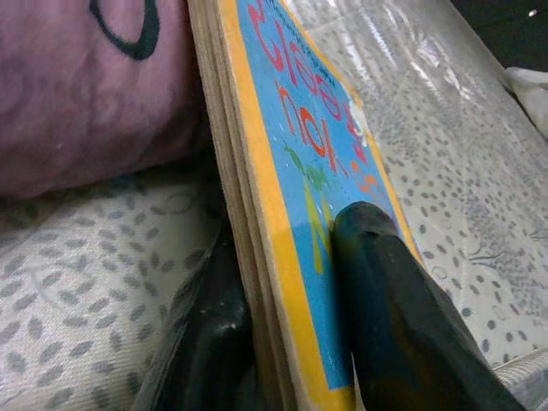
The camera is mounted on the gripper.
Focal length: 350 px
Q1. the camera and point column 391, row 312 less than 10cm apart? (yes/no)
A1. yes

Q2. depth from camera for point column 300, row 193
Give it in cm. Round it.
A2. Around 9cm.

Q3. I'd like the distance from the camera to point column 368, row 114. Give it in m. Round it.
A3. Roughly 0.25m.

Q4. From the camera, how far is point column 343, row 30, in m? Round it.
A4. Estimated at 0.31m.

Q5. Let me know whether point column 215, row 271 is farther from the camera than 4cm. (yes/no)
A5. yes

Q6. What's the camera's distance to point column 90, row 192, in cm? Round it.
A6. It's 11cm away.

